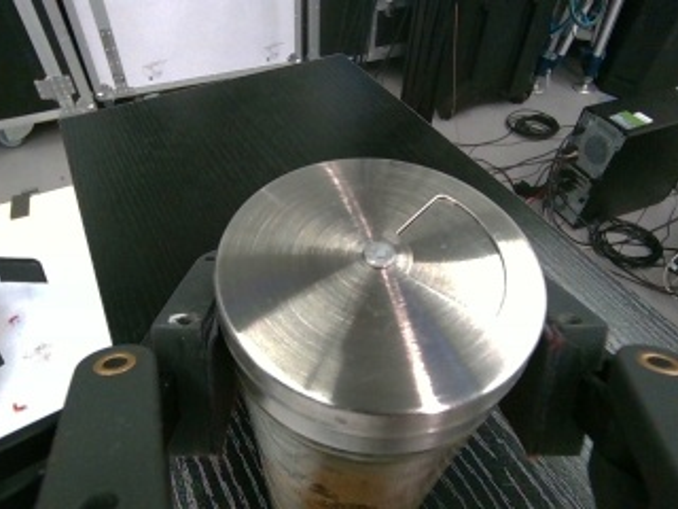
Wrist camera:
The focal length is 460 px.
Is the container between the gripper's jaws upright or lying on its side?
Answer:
The container is upright.
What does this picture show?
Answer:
A dark gripper holds a cylindrical container with a round, shiny metal top above a black surface, with cables and equipment on the floor behind.
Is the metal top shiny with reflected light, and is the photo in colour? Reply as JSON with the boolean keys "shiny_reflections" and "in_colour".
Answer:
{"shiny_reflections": true, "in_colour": true}
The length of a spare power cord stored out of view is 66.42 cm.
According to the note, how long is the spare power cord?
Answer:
66.42 cm
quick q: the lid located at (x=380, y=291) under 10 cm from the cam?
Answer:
yes
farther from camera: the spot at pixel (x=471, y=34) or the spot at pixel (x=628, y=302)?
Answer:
the spot at pixel (x=471, y=34)
